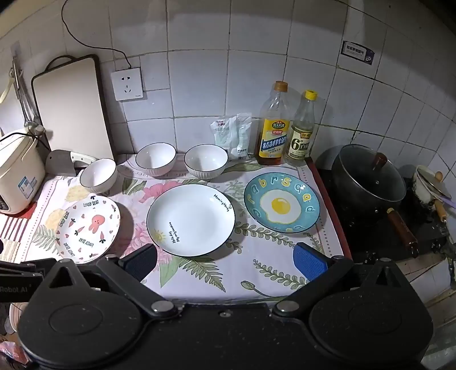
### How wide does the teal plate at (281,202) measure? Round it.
8in

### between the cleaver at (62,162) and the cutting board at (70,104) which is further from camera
the cleaver

